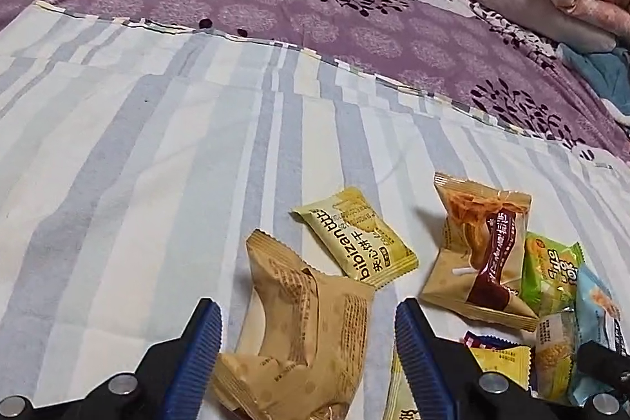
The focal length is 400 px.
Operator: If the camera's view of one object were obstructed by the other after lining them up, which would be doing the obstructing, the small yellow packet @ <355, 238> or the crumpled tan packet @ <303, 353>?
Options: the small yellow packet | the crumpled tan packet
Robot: the crumpled tan packet
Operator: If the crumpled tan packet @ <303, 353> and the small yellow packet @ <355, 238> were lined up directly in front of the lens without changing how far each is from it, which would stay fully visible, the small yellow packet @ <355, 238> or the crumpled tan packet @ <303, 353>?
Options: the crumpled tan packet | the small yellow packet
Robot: the crumpled tan packet
